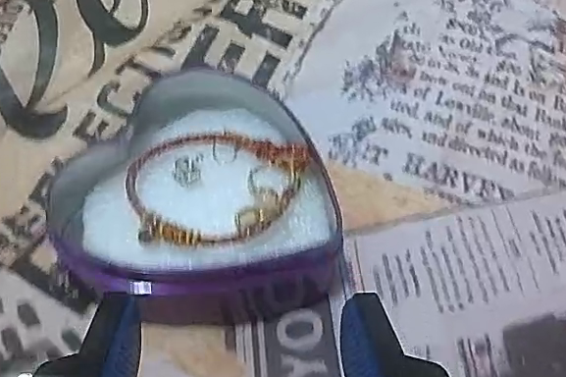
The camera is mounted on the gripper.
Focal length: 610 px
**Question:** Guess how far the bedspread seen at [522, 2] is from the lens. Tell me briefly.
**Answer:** Close to 30.0 cm.

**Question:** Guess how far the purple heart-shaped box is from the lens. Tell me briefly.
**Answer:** Close to 24.4 cm.

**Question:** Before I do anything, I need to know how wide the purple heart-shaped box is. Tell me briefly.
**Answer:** Approximately 9.8 cm.

